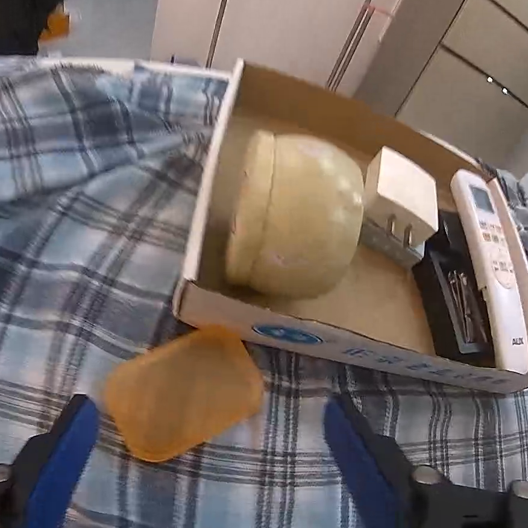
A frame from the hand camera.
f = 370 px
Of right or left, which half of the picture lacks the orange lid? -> Right
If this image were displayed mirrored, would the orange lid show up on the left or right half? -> Right
